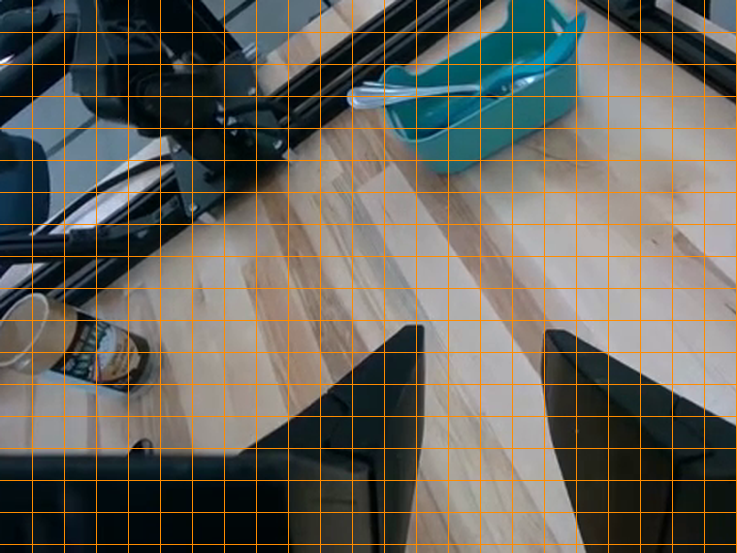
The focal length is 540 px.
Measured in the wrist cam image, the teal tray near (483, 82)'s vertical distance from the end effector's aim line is 3.5 cm up.
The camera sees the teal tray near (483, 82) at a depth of 47.5 cm.
